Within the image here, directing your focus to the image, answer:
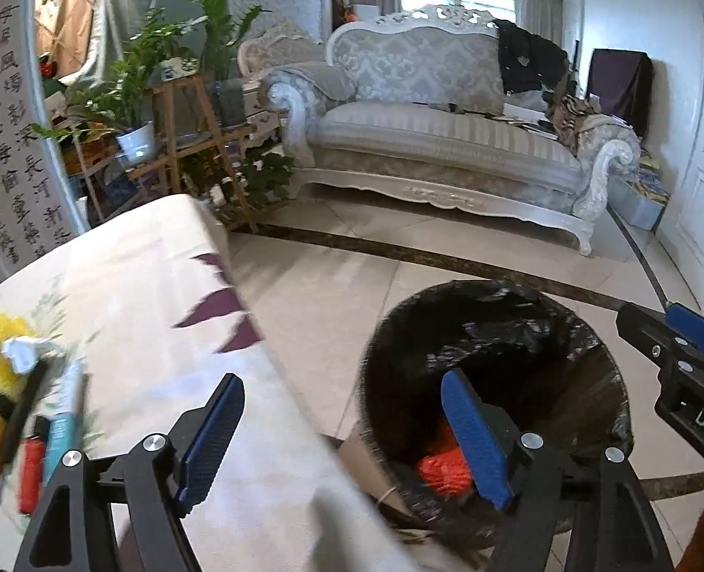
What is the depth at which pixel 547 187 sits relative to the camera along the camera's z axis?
120.8 centimetres

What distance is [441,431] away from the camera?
32.1 cm

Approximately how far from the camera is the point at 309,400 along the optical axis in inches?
31.98

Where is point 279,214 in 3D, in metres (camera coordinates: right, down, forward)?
(-0.365, -0.365, 1.553)

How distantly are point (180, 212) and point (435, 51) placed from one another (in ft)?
6.235

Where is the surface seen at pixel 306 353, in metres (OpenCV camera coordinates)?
(-0.135, 0.202, 0.936)

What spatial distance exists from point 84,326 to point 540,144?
1555 millimetres

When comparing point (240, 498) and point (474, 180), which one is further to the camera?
point (474, 180)

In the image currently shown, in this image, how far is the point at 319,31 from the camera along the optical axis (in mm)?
3278

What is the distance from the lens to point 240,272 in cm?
121.8

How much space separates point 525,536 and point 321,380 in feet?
2.825

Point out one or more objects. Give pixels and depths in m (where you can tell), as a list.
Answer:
- black liner (592, 356): 0.262 m
- crumpled white paper (25, 352)
- cloth-covered table (142, 279): 0.236 m
- teal tube (62, 419)
- black stick (25, 413)
- red lighter (29, 470)

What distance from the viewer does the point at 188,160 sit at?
1.134 meters

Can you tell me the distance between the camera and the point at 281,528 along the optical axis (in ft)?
0.357

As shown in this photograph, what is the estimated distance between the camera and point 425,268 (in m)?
1.234

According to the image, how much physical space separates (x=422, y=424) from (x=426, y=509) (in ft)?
0.467

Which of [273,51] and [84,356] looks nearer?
[84,356]

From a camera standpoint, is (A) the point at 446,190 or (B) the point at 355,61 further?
(B) the point at 355,61
